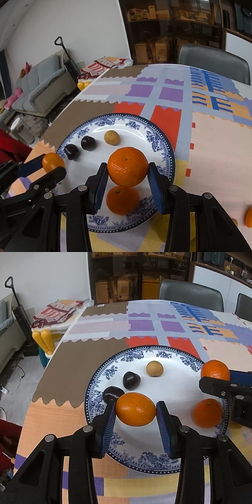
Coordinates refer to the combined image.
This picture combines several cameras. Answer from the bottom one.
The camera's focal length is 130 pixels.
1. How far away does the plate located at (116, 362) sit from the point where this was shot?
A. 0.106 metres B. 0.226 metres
B.
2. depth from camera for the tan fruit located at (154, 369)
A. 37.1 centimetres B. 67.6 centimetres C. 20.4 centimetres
C.
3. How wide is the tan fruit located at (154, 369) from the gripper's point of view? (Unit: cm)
2.8 centimetres
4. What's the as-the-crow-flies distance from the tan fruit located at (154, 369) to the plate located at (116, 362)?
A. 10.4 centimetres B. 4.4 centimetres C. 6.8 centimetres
C.
